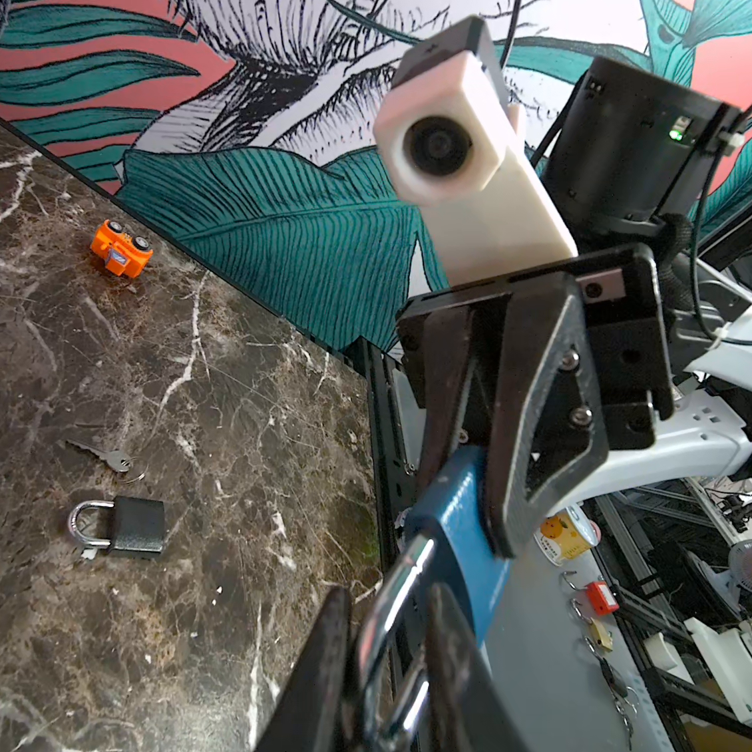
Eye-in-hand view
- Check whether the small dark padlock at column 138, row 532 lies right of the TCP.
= nope
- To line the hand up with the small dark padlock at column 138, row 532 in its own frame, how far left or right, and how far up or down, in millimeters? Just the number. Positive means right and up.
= [-141, -117]
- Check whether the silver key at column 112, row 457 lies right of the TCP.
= nope
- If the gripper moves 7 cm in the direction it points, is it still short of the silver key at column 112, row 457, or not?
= yep
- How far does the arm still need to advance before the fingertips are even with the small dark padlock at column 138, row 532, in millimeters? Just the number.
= 131
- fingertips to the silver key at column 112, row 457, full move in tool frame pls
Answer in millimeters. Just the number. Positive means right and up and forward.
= [-172, -97, 170]
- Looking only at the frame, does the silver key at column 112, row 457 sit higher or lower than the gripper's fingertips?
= higher
